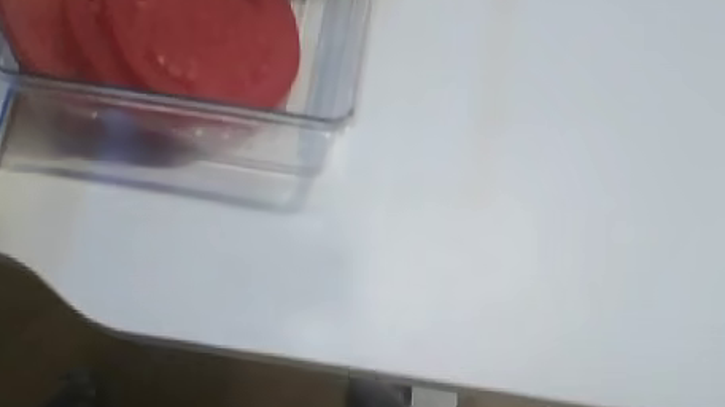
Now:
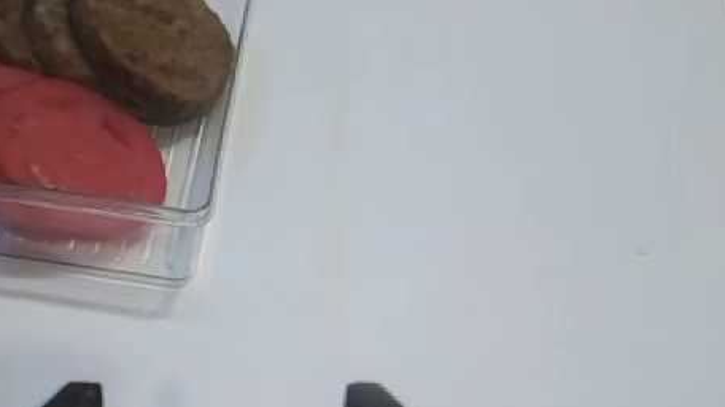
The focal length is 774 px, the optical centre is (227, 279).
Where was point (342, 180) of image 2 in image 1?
[503, 31]
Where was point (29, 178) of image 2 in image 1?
[153, 70]
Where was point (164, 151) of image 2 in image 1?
[297, 6]
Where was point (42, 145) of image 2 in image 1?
[163, 23]
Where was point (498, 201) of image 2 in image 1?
[691, 55]
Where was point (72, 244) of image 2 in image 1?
[200, 131]
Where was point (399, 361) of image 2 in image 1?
[550, 264]
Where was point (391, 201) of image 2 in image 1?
[560, 58]
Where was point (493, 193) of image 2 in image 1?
[687, 43]
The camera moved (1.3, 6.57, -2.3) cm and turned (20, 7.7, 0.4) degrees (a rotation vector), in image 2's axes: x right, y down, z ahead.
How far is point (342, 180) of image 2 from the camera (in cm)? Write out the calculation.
In image 1: (503, 31)
Lens distortion: small
Without the rotation = (503, 31) rotated by (-20, -7.7, -0.4) degrees = (379, 312)
Shift in y = 312 - 180 = 132 px
Pixels from centre = 312 - 279 = 33 px
Depth = (focal length * move down - pixels from centre * move ahead) / shift = (774 * 6.57 - 33 * (-2.3)) / 132 = (5085.18 - (-75.9)) / 132 = 5161.08 / 132 = 39.1 cm
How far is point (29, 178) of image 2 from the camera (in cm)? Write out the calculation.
In image 1: (153, 70)
Lens distortion: small
Without the rotation = (153, 70) rotated by (-20, -7.7, -0.4) degrees = (49, 345)
Shift in y = 345 - 178 = 167 px
Pixels from centre = 345 - 279 = 66 px
Depth = (focal length * move down - pixels from centre * move ahead) / shift = (774 * 6.57 - 66 * (-2.3)) / 167 = (5085.18 - (-151.8)) / 167 = 5236.98 / 167 = 31.4 cm
